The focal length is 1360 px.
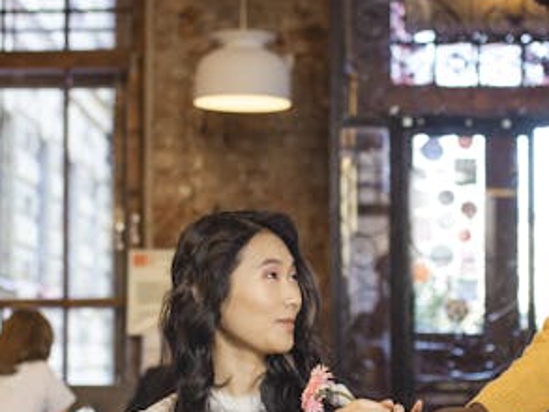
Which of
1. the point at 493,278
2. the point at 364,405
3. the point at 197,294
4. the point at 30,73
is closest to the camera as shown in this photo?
the point at 364,405

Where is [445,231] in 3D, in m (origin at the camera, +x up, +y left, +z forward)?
(-0.13, -0.89, 7.08)

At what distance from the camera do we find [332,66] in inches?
281

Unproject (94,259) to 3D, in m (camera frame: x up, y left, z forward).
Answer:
(-0.32, 1.06, 8.18)

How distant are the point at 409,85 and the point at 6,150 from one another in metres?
2.57

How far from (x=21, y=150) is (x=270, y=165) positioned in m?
1.54

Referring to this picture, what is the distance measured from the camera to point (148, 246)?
786cm

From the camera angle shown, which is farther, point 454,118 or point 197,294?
point 454,118

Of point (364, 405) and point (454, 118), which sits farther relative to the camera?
point (454, 118)

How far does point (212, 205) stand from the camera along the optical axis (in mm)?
7848

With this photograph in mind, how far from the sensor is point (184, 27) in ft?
26.1

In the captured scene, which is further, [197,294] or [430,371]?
[430,371]

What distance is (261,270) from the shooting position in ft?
7.61

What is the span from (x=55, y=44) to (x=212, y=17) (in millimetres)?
1009

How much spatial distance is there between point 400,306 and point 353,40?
1424 millimetres

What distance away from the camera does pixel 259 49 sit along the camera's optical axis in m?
6.62

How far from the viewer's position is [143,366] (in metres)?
7.86

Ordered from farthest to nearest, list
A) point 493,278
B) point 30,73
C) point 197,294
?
1. point 30,73
2. point 493,278
3. point 197,294

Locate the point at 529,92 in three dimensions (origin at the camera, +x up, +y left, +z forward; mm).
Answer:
(603, -1350, 7173)

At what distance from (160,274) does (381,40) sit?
1819 mm

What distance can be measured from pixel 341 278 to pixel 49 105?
90.7 inches

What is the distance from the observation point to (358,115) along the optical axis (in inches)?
281

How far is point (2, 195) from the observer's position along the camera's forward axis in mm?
8263
